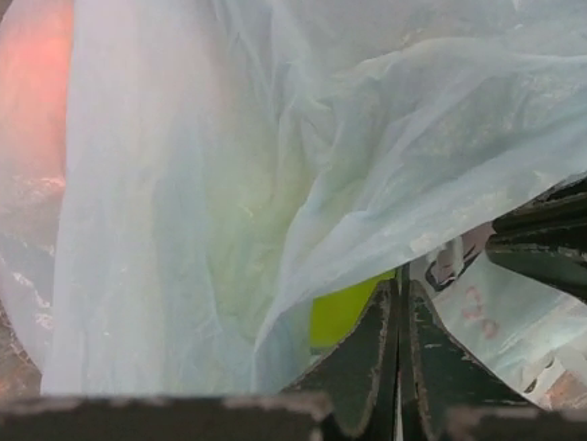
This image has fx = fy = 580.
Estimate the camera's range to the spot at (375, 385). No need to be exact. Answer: ~0.08 m
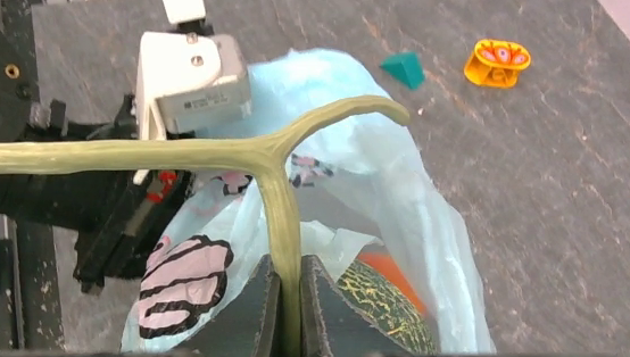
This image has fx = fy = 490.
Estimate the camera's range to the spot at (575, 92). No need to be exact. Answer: ~0.59 m
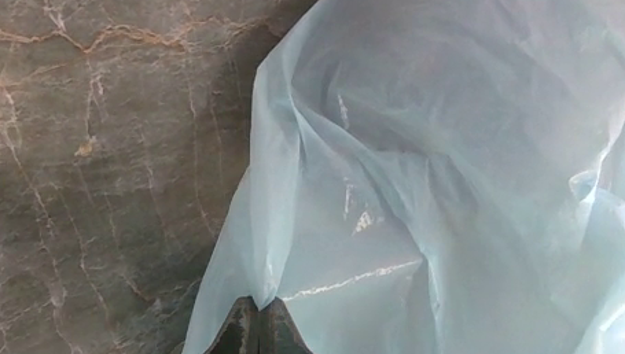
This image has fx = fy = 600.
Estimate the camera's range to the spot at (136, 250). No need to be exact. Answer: ~0.18 m
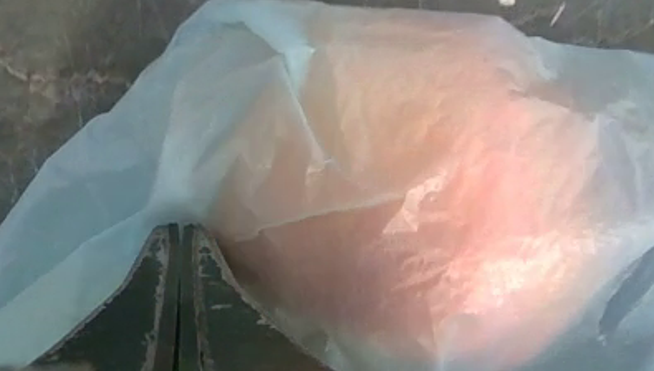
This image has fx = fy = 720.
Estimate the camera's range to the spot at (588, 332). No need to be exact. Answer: ~0.17 m
